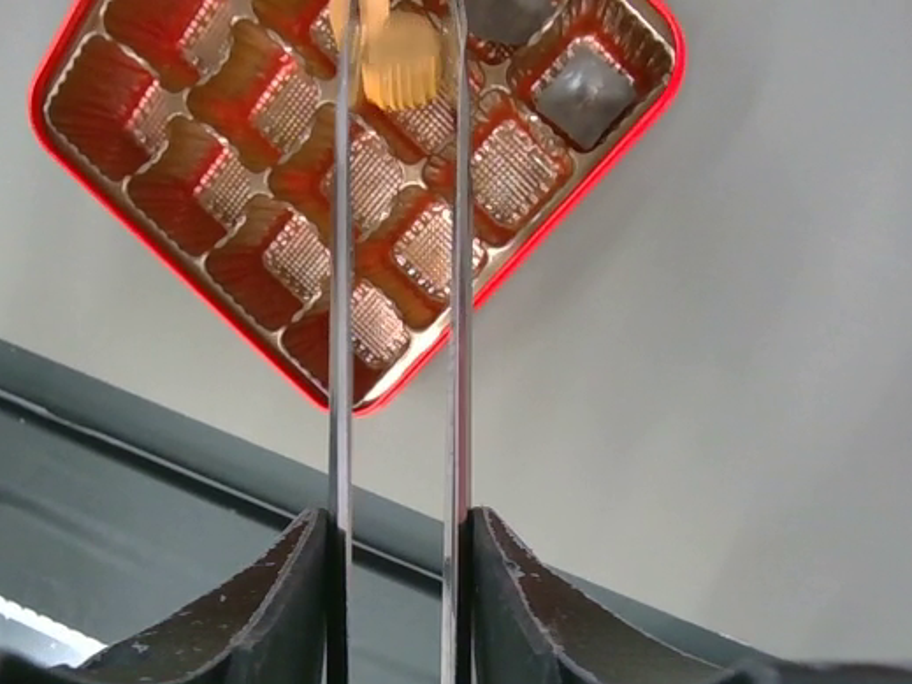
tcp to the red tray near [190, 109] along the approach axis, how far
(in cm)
18.8 centimeters
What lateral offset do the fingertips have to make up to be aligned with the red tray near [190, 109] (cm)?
8.5 centimeters to the left
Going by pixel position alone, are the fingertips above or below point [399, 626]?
above
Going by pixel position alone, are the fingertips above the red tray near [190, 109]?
no
